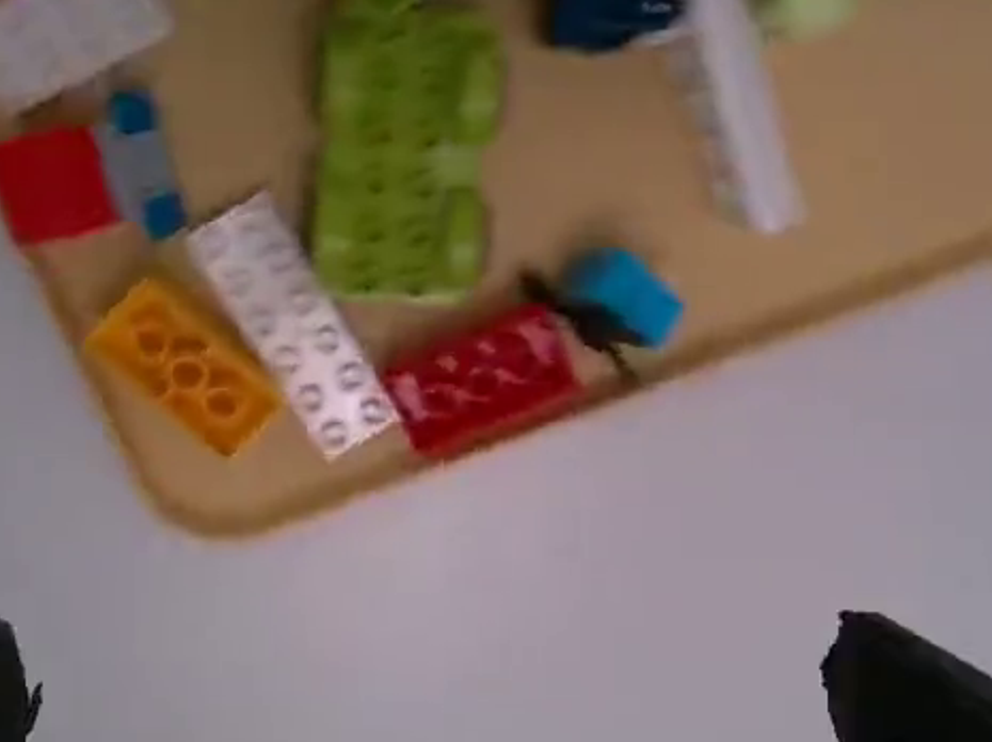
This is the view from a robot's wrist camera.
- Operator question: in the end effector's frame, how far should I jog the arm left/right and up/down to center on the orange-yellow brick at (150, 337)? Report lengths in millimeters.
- left 95 mm, then down 45 mm
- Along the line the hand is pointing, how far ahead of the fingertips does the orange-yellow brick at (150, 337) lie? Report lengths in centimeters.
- 18.8 cm
